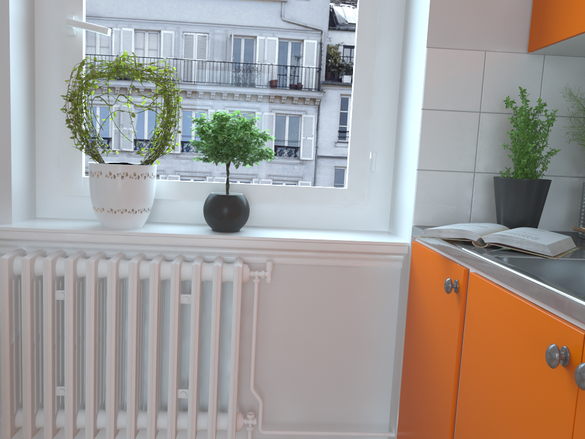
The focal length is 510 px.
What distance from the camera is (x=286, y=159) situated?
5.97ft

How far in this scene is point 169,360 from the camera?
5.16 feet

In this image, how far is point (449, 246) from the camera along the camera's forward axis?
4.28ft

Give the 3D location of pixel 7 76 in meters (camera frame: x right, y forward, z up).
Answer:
(-0.84, 1.58, 0.43)

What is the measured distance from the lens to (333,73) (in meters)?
1.79

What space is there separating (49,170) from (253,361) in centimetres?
98

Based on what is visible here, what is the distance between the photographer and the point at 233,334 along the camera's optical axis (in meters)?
1.57

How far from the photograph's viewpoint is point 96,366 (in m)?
1.60

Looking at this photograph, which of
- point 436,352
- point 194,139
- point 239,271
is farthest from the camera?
point 194,139

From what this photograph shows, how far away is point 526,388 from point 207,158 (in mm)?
1137

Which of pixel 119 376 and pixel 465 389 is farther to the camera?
pixel 119 376

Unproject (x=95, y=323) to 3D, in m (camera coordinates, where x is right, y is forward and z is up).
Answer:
(-0.56, 1.56, -0.34)

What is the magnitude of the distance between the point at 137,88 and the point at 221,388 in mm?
1077

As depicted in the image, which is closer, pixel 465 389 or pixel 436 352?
pixel 465 389

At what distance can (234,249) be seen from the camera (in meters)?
1.66

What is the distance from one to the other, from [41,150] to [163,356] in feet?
2.75

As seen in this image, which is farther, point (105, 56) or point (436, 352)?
point (105, 56)

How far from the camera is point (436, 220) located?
161cm

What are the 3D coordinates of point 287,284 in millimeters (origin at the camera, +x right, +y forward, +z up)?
(35, 1700, -237)

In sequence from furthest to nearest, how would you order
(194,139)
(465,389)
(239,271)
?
(194,139) → (239,271) → (465,389)

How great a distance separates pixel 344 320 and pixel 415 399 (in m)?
0.34

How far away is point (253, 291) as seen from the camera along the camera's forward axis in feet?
5.57

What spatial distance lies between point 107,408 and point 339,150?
45.4 inches
